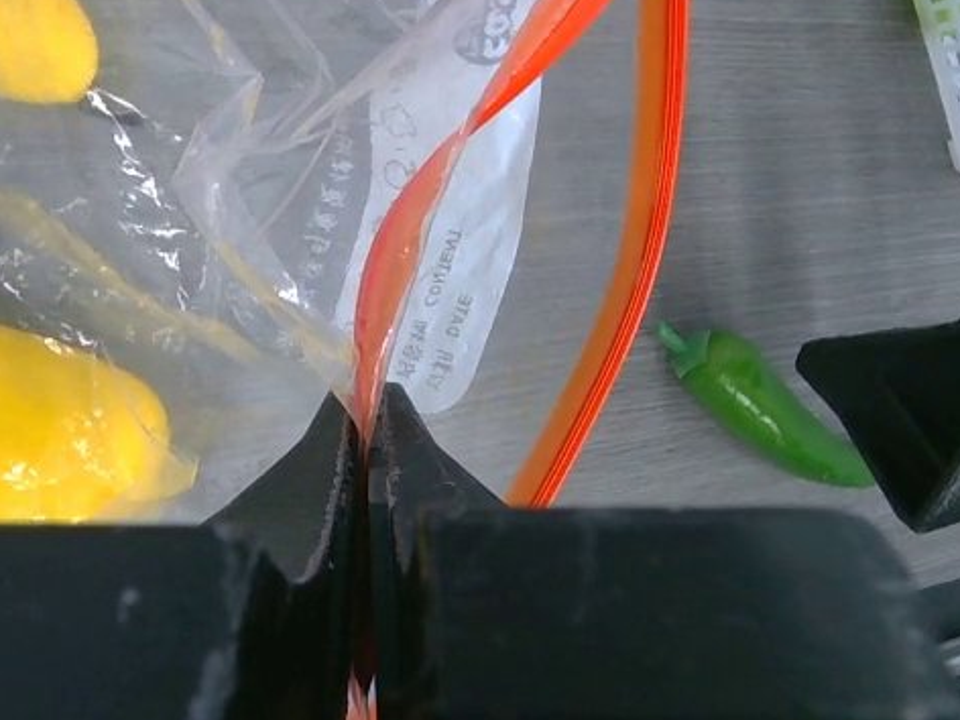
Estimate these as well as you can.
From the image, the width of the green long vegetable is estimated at 0.028 m.
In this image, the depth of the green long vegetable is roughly 0.331 m.
